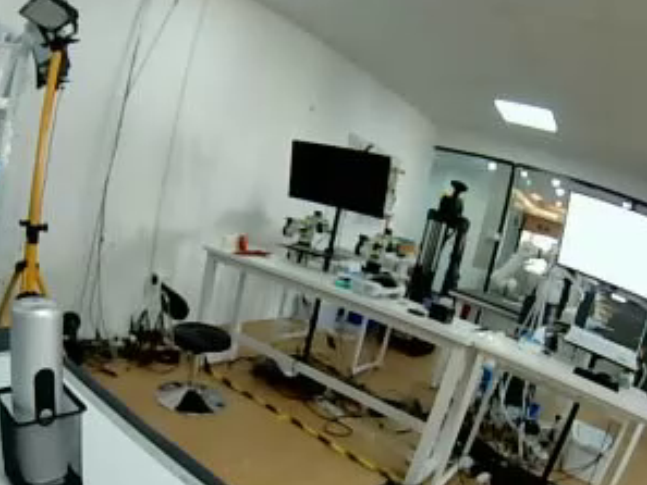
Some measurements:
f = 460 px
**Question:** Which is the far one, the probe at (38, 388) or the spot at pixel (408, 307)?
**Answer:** spot at pixel (408, 307)

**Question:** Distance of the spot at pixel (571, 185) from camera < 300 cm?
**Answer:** No

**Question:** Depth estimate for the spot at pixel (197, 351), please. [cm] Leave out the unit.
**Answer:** 200.9

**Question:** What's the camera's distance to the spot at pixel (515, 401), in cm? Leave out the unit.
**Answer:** 266.1

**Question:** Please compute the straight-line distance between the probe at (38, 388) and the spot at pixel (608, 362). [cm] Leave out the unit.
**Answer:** 197.6

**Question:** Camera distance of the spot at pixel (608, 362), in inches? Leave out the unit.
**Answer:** 63.9

